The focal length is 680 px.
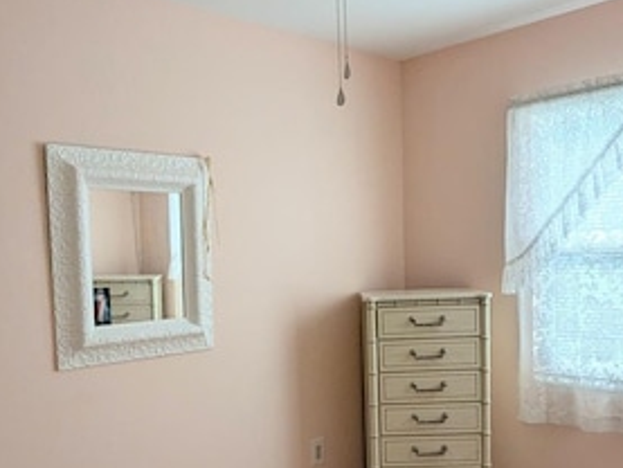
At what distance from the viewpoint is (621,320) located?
269cm

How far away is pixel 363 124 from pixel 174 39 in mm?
1083

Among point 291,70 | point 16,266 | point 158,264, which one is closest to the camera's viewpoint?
point 16,266

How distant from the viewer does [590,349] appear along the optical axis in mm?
2768

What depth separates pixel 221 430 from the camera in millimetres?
2666

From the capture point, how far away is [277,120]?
117 inches

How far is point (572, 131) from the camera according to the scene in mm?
2858

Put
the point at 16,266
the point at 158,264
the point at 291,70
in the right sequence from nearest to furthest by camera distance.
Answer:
the point at 16,266, the point at 158,264, the point at 291,70

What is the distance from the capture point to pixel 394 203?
3.51 meters

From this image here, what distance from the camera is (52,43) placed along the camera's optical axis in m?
2.29

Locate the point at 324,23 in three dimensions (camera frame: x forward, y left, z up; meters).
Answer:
(2.99, -0.06, 0.87)

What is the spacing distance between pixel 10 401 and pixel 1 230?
21.2 inches

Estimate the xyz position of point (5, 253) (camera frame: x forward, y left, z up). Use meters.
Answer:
(2.13, 0.96, -0.07)

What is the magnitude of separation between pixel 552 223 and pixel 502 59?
78 centimetres

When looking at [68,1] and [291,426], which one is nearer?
[68,1]

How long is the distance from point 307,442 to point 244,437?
38 cm

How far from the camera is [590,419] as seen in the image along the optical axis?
275 centimetres

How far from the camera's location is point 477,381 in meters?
2.84

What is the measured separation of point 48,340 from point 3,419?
281 mm

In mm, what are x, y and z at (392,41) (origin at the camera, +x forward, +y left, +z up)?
(3272, -378, 877)

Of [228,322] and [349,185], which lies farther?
[349,185]

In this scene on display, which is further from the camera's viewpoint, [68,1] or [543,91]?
[543,91]

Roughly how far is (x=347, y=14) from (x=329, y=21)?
0.31 feet
